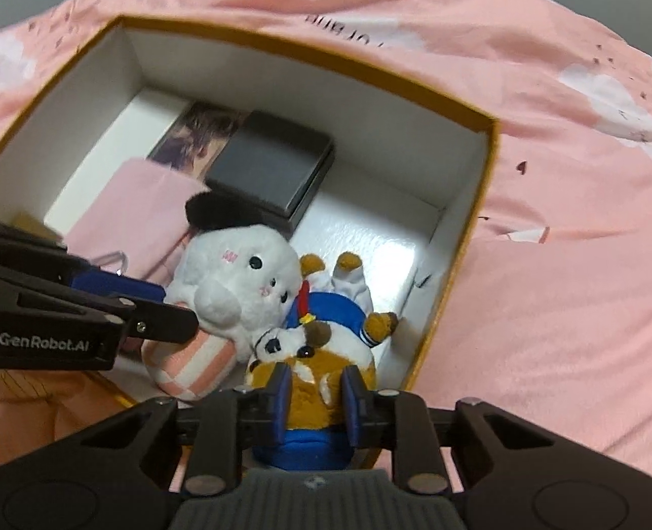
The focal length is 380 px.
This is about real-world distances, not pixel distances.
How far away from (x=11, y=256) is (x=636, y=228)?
1.617 ft

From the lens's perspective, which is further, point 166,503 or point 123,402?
point 123,402

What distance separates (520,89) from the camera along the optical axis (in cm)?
34.0

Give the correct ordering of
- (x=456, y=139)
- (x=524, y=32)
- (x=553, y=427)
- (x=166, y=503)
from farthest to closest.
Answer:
1. (x=524, y=32)
2. (x=456, y=139)
3. (x=553, y=427)
4. (x=166, y=503)

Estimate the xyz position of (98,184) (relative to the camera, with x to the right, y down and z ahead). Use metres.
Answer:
(-0.182, -0.067, 0.261)

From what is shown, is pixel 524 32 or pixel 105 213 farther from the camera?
pixel 524 32

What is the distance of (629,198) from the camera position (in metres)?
0.32

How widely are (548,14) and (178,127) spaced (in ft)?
1.65

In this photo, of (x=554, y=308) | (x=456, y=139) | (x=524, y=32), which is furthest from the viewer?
(x=524, y=32)

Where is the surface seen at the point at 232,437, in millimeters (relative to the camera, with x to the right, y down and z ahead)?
(-19, 35, 71)

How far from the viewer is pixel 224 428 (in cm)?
7.4

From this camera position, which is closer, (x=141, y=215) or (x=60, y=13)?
(x=141, y=215)

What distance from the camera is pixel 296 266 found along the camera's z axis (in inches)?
8.40

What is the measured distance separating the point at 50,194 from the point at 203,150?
136 mm

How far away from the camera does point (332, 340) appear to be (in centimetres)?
16.7

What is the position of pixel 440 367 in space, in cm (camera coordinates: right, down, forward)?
(6.4, 5.7, 20.0)

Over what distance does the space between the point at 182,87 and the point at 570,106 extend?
41.9 centimetres

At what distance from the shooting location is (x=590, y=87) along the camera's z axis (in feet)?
1.23

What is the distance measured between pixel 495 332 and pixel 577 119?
0.34 m

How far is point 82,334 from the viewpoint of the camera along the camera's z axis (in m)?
0.10

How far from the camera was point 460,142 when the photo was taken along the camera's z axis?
0.712ft

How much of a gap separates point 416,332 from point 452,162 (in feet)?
0.42

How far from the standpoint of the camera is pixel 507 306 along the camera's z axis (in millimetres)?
203
